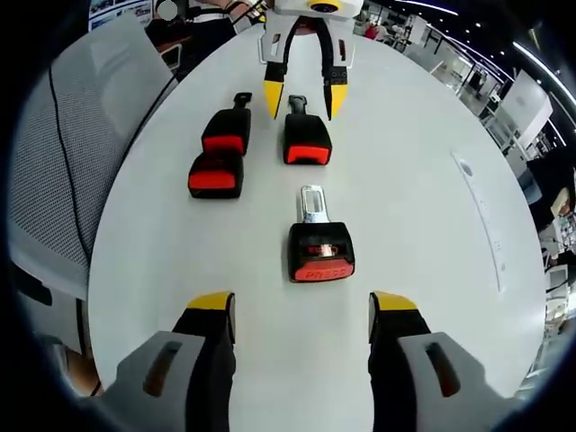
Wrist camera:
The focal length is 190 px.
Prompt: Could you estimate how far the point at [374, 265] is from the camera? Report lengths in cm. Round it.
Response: 17 centimetres

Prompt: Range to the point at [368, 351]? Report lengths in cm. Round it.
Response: 13 centimetres

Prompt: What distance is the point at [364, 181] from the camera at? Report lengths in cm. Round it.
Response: 21 centimetres

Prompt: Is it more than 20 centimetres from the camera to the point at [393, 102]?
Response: Yes

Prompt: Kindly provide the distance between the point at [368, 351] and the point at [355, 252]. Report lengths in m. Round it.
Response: 0.09 metres

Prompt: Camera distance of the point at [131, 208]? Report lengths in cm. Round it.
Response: 16 centimetres

